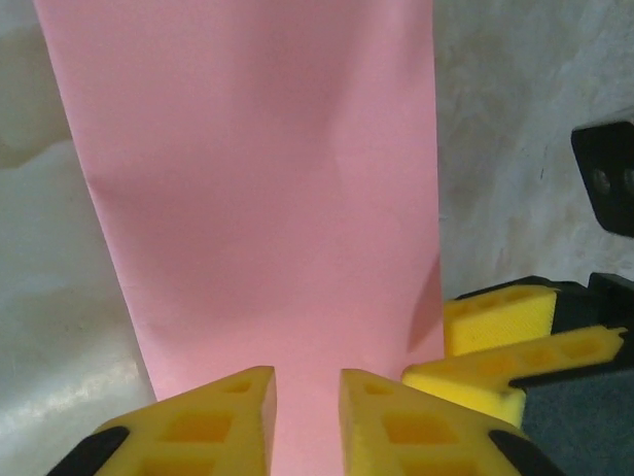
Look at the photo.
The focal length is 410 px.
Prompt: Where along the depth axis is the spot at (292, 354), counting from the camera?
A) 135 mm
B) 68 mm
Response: A

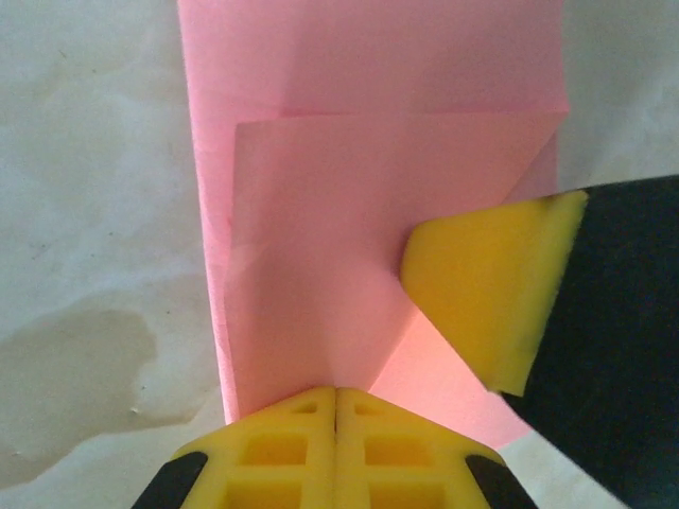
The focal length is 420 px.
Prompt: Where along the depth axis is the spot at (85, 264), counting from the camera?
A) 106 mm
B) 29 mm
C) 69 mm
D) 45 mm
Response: C

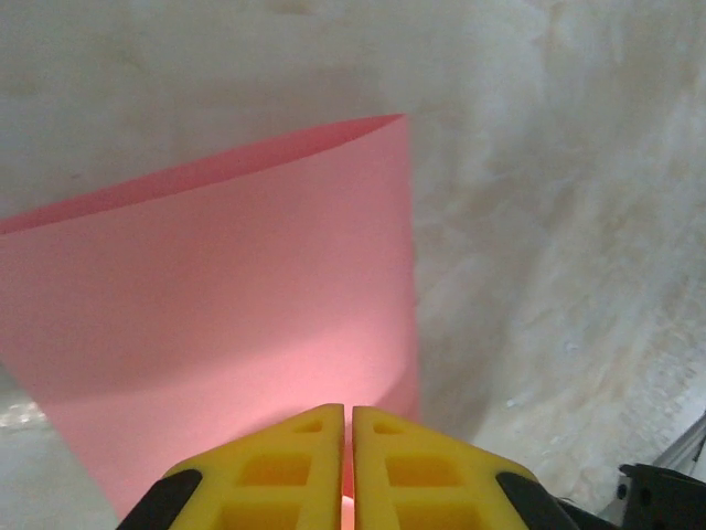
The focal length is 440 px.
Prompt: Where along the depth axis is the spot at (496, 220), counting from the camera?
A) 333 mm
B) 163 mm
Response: B

